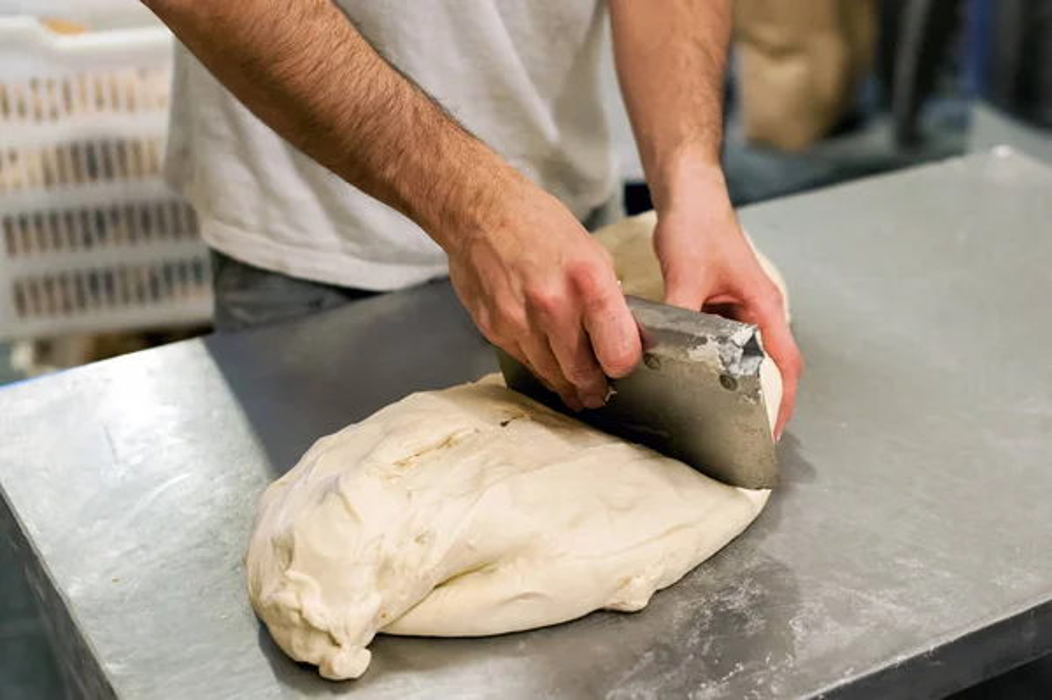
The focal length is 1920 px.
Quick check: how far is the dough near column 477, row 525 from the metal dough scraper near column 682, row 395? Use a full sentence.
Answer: The direct distance between the dough near column 477, row 525 and the metal dough scraper near column 682, row 395 works out to 0.17 meters.
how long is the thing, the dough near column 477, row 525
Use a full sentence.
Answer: The estimate for the length of the dough near column 477, row 525 is 0.37 meters.
